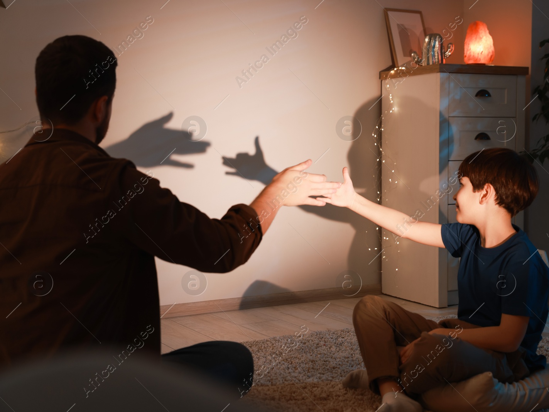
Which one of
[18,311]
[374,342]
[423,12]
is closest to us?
[18,311]

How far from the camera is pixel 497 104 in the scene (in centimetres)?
297

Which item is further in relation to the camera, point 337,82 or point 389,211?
point 337,82

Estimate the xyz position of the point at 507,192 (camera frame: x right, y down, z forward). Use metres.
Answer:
(0.71, -0.04, 1.60)

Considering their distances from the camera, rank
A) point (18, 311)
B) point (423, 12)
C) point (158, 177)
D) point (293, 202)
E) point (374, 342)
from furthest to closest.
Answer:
1. point (423, 12)
2. point (158, 177)
3. point (374, 342)
4. point (293, 202)
5. point (18, 311)

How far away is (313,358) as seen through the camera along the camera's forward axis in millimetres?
2020

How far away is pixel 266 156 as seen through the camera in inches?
116

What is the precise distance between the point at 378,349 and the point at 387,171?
71.2 inches

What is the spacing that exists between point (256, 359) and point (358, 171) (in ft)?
5.14

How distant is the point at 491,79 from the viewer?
2946mm

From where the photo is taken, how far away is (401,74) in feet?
10.1

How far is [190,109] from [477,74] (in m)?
1.60

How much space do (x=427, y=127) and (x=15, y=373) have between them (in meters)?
2.77

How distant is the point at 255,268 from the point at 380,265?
0.87m

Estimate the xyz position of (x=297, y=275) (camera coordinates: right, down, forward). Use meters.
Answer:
(0.14, 0.41, 3.08)

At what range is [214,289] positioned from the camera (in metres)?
2.86

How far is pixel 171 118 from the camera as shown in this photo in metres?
2.69

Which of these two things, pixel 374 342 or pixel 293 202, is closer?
pixel 293 202

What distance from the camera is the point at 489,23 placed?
3.43 meters

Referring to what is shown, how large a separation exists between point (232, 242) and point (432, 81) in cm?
229

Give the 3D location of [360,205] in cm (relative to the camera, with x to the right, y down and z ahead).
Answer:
(31, 0, 183)

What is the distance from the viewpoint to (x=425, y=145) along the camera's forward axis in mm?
2893

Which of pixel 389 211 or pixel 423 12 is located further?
pixel 423 12
